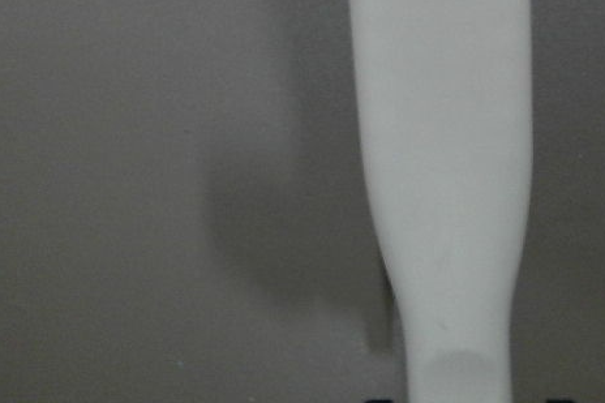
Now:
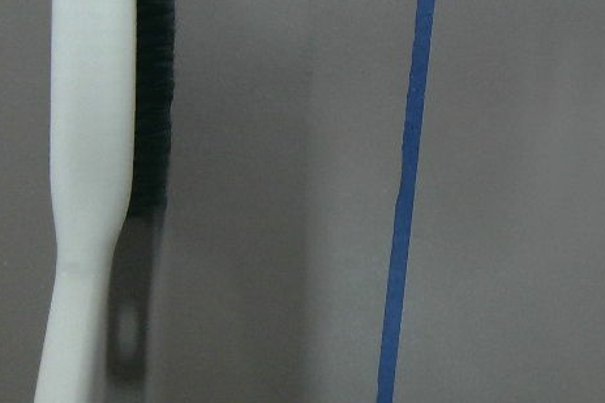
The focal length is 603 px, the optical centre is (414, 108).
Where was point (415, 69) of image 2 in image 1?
out of view
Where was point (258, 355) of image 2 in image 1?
out of view
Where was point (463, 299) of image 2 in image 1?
out of view
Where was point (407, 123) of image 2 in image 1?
out of view
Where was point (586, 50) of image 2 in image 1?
out of view
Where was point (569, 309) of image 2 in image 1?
out of view
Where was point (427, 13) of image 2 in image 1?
out of view
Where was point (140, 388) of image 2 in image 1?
out of view
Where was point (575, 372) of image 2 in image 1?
out of view
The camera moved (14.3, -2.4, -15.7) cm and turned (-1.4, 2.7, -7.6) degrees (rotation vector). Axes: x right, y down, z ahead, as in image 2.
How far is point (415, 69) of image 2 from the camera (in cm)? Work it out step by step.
Same point in image 1: out of view, so can't triangulate
Depth ≈ 34.7 cm
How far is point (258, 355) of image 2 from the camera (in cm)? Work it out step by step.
Same point in image 1: out of view, so can't triangulate
Depth ≈ 35.1 cm
